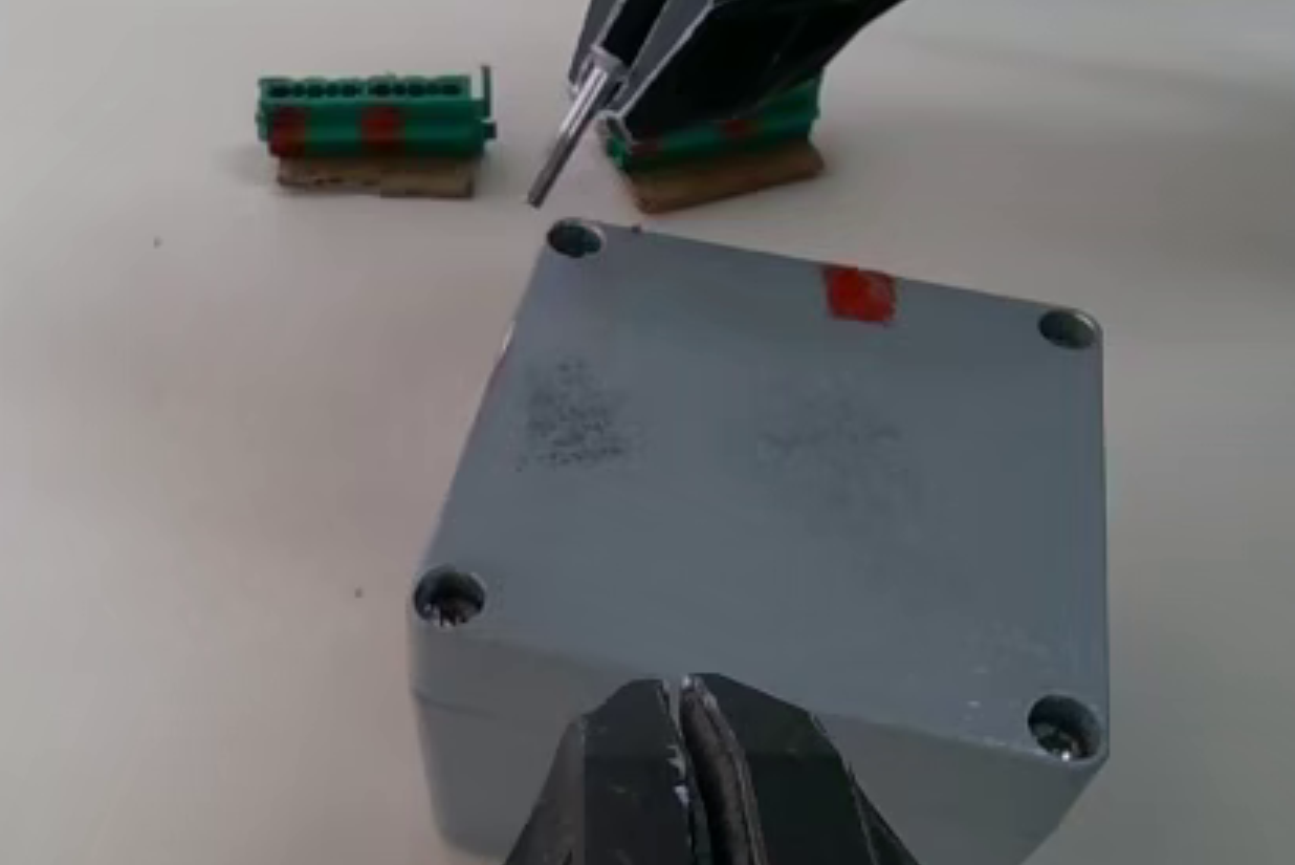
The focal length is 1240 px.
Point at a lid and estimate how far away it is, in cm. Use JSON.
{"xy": [809, 495], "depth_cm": 13.6}
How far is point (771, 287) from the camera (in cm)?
15.4
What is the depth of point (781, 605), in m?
0.128
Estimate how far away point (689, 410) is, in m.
0.143
